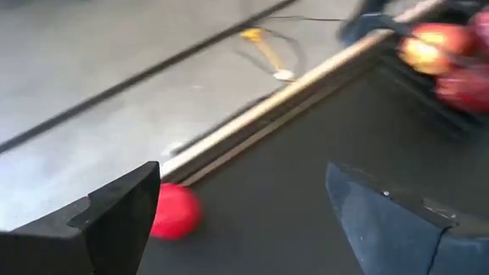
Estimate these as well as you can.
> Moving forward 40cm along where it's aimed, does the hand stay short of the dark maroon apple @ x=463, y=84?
no
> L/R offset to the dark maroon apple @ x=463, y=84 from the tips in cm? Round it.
32cm right
